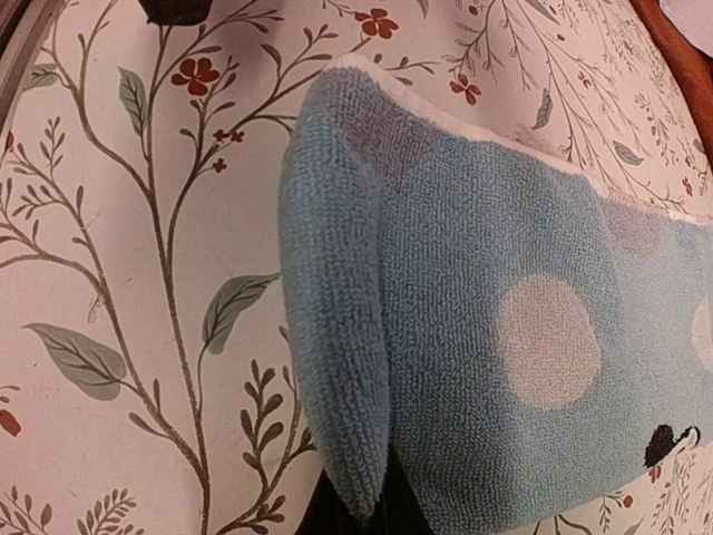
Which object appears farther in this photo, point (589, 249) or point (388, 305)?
point (589, 249)

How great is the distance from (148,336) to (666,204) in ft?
0.893

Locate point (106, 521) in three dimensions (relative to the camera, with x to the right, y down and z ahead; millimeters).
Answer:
(-69, 70, 71)

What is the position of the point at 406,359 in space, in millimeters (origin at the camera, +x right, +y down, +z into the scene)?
(12, 25, 96)

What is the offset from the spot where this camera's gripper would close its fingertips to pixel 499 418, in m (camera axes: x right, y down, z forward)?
(0.040, -0.008, 0.006)

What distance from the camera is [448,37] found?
14.6 centimetres

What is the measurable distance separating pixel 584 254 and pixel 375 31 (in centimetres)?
11.9

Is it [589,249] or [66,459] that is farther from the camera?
[589,249]

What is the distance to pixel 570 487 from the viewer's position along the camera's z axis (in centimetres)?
10.3

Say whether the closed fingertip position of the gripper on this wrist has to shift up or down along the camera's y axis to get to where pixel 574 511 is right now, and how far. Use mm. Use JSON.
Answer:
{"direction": "down", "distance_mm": 49}

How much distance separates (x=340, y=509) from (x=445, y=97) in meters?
0.139

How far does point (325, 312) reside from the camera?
8.3cm

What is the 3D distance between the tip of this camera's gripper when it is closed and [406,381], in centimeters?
2.5

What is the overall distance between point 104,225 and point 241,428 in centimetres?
6.7

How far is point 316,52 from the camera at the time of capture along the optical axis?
0.122 m

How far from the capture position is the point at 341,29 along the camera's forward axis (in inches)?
5.06

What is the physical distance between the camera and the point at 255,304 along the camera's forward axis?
98 millimetres

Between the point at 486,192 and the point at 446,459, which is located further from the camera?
the point at 486,192

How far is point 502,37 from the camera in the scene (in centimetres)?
16.1

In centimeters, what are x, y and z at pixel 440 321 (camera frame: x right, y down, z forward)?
(2.3, 1.6, 10.2)

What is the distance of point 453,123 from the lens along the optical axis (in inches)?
4.83

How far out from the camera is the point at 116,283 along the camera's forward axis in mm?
87

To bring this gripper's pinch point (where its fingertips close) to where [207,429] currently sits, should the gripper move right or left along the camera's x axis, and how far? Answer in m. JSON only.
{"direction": "left", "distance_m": 0.040}

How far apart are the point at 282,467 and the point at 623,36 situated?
379 millimetres

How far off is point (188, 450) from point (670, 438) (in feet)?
0.630
